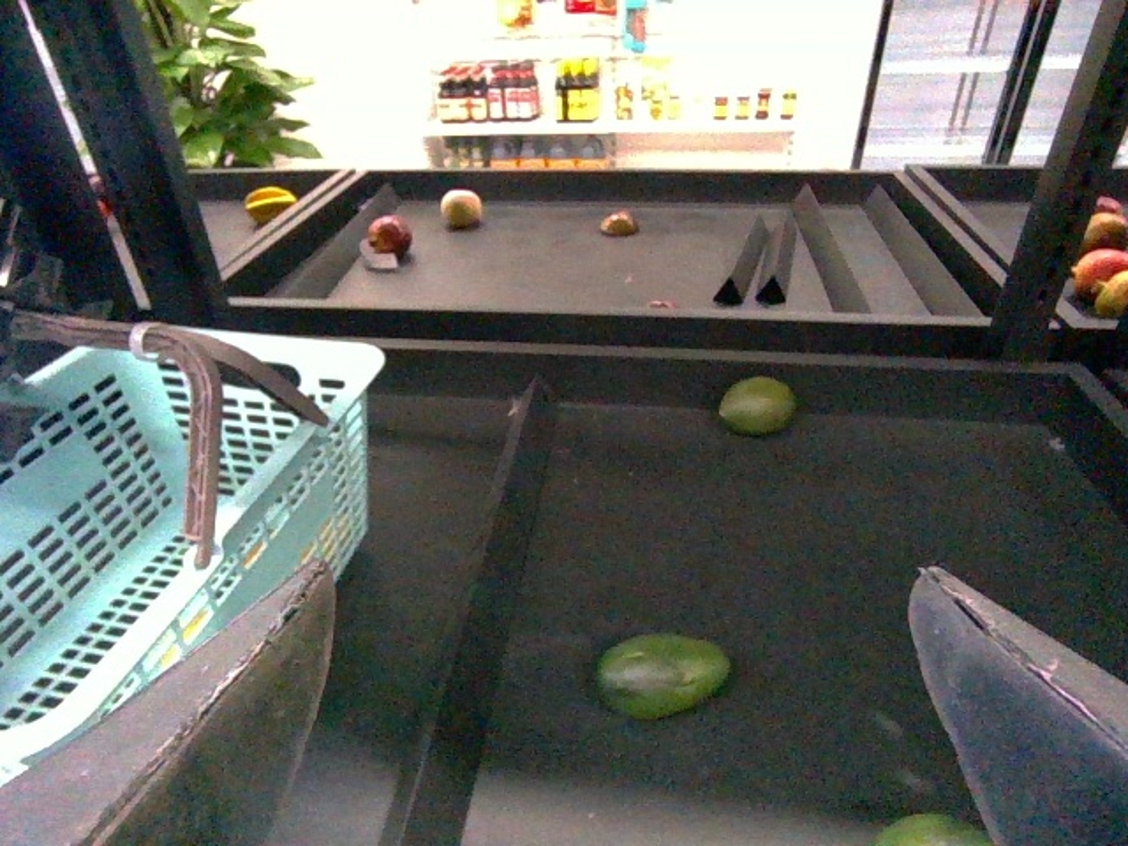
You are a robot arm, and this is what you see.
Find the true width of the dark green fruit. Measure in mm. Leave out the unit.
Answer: 60
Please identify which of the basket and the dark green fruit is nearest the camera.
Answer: dark green fruit
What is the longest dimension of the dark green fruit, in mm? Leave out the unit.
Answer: 99
